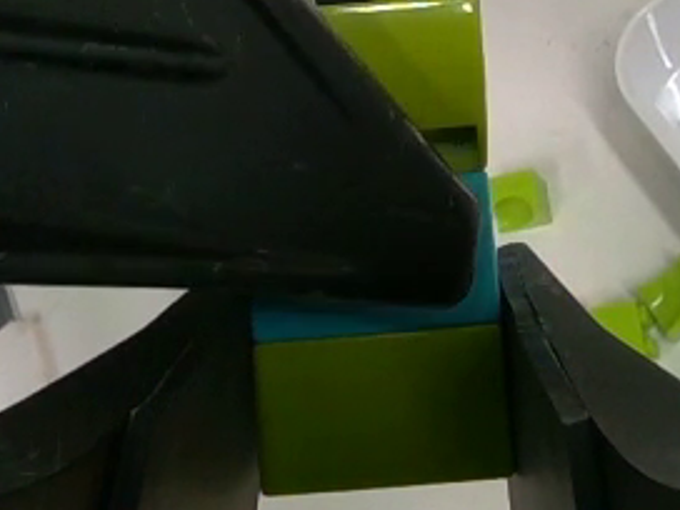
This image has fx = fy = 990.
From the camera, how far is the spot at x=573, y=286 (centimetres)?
It's 27.5 centimetres away.
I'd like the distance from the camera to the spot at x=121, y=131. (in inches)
It's about 4.1 inches away.
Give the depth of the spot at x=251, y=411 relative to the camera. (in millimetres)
The depth is 128 millimetres.
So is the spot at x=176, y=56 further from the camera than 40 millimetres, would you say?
yep
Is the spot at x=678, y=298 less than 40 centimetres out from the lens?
yep
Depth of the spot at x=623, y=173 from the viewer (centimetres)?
Its depth is about 27.5 centimetres.
